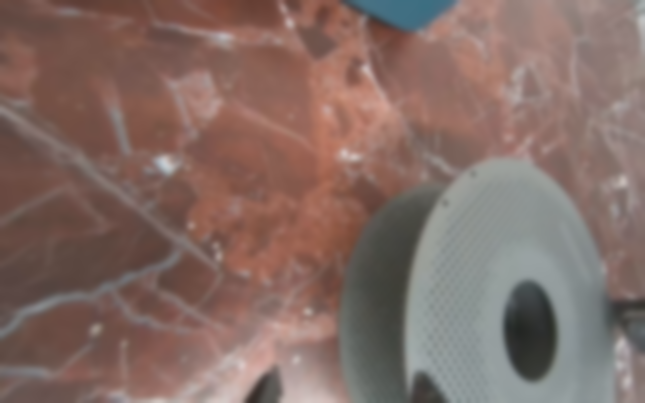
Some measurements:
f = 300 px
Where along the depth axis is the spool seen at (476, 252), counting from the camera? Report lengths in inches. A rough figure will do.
From the lens, the spool seen at (476, 252) is about 6 in away.
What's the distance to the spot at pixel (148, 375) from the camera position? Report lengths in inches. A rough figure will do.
The depth at the spot at pixel (148, 375) is 6 in.
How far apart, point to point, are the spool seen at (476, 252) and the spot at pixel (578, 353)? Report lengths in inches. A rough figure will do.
The actual distance between the spool seen at (476, 252) and the spot at pixel (578, 353) is close to 4 in.
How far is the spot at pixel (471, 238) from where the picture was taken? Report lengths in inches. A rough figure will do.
In camera coordinates, the spot at pixel (471, 238) has a depth of 6 in.
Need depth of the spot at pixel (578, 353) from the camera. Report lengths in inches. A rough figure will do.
The spot at pixel (578, 353) has a depth from the camera of 7 in.
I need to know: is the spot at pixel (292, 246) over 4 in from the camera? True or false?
true
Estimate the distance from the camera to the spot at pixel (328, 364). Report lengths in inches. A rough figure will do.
The distance between the camera and the spot at pixel (328, 364) comes out to 7 in.
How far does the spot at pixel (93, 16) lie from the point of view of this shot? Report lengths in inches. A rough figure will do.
The z-distance from the camera to the spot at pixel (93, 16) is 7 in.
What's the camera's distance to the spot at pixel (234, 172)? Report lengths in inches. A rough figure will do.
The camera sees the spot at pixel (234, 172) at a depth of 7 in.
